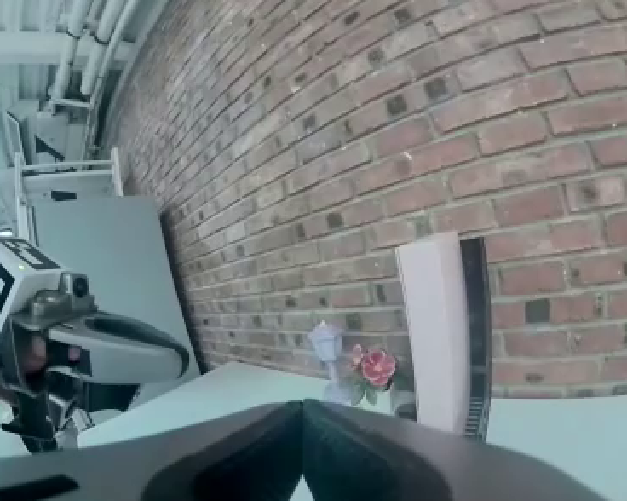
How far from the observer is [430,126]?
0.425m

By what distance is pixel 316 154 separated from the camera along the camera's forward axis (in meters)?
0.578

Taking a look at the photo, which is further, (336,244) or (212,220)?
(212,220)

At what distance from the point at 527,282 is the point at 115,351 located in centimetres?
54.2

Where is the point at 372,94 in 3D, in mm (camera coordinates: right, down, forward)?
(118, -314, 478)

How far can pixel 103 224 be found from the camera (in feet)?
2.748

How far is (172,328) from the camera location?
0.969 meters

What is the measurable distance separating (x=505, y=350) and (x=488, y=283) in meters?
0.133

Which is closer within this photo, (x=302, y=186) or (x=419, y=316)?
(x=419, y=316)

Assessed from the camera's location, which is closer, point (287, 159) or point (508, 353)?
point (508, 353)

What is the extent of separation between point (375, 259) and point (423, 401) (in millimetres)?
325

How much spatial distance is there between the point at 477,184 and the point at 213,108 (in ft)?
2.647

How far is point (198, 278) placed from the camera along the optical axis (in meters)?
0.993

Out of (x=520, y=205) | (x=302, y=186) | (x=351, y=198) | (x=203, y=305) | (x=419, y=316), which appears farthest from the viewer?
(x=203, y=305)

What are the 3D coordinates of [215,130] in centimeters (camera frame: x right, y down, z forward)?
(-31.9, -40.3, 79.0)

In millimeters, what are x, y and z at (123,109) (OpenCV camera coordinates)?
(-1255, -978, 1396)

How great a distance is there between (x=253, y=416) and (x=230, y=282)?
0.815m

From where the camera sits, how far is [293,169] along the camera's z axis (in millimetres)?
621

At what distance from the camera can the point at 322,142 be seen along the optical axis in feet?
1.845

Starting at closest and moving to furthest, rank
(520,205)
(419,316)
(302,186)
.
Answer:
(419,316) < (520,205) < (302,186)

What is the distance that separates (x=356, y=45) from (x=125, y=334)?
0.639m

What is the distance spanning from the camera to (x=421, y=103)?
0.426 metres

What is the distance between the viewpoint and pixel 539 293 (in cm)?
34.8
